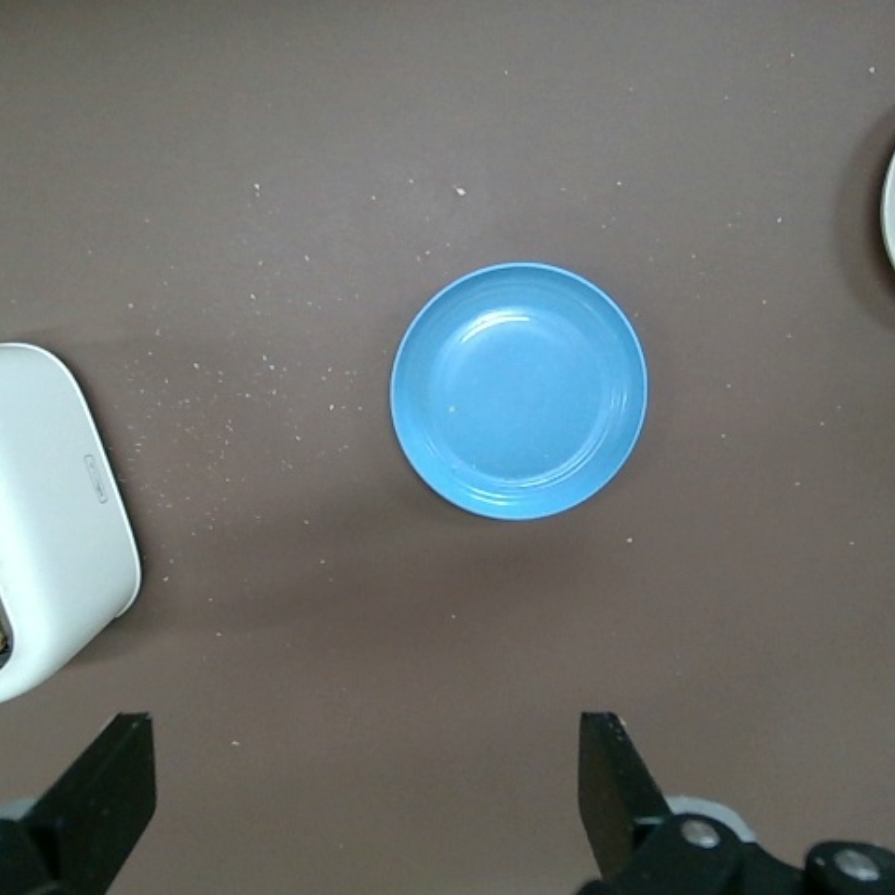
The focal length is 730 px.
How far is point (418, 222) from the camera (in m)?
0.555
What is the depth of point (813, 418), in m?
0.588
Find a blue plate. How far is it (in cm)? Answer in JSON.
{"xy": [517, 373], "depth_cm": 56.7}
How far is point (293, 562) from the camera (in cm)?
59.7
